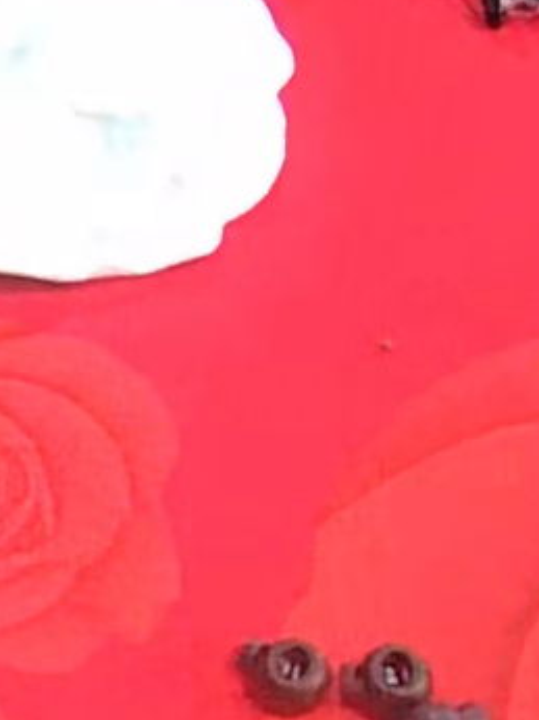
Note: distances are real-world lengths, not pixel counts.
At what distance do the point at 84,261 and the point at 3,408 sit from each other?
0.05 m

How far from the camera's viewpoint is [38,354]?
1.121 ft

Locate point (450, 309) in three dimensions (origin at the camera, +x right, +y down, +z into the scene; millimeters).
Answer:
(49, -14, 349)

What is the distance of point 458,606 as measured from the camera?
0.959 feet

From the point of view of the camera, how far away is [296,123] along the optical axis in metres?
0.39

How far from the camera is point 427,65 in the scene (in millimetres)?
417

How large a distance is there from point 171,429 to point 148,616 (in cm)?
5.1

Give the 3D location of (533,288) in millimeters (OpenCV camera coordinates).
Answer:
(72, -20, 353)

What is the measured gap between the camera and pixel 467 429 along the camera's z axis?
1.063ft

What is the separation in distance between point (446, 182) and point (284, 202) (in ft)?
0.16

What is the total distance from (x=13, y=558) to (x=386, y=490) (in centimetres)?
9.1

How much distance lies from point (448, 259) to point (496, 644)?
0.12m

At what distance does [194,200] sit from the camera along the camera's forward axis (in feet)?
1.18

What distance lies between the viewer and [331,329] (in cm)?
34.3

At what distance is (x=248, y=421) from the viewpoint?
32.4 centimetres

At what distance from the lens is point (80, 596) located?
294mm

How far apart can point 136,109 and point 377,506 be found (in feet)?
0.44

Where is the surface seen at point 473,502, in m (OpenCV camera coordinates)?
(0.049, 0.034, 0.310)
